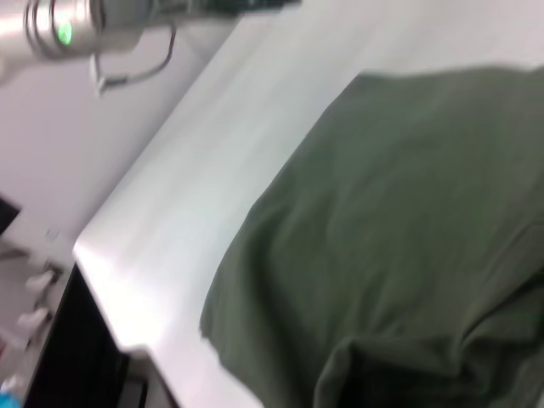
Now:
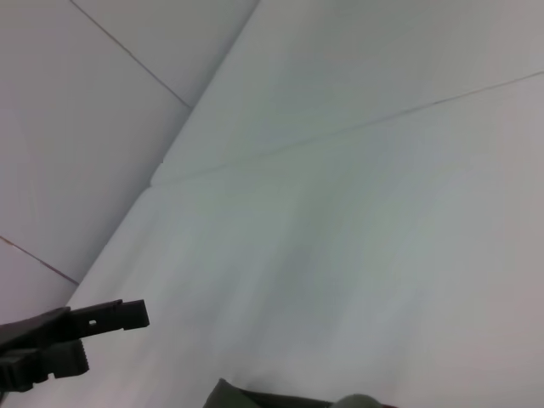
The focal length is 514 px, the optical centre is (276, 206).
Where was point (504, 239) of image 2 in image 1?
out of view
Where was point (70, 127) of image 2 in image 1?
out of view
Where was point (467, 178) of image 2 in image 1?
out of view
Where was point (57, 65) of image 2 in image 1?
out of view
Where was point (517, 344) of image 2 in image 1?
out of view
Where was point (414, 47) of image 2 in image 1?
out of view
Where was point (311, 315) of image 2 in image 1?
[436, 42]
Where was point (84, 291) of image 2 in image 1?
[214, 70]
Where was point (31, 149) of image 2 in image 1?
out of view
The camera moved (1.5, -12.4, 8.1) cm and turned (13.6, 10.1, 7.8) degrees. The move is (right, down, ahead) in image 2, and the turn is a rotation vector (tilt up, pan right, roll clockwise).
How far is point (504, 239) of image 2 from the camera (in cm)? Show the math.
In image 1: out of view, so can't triangulate
Depth ≈ 31.6 cm
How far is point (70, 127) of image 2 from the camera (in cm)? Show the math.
In image 1: out of view, so can't triangulate
Depth ≈ 85.7 cm
